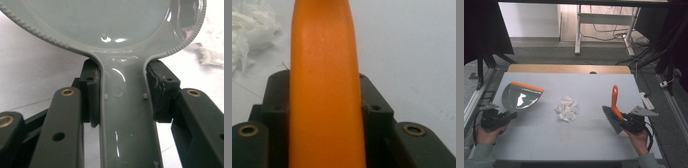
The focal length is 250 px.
How far is the spot at (348, 70) from where the picture was taken?
a. 40 mm
b. 80 mm
Answer: b
Could you tell me how far apart the spot at (353, 138) and the spot at (348, 70) really are?
a. 164 mm
b. 82 mm
c. 21 mm
d. 41 mm
Answer: c
Depth-wise, which is further back, the spot at (419, 31) or the brush @ (325, 82)?
a. the brush @ (325, 82)
b. the spot at (419, 31)
Answer: b
The spot at (425, 55) — depth?
a. 504 mm
b. 156 mm
c. 280 mm
Answer: c
Checking: how far is the spot at (328, 55) from the brush @ (325, 82)?
Answer: 9 mm
distance camera the spot at (353, 138)
a. 73 mm
b. 319 mm
c. 35 mm
d. 153 mm
Answer: a
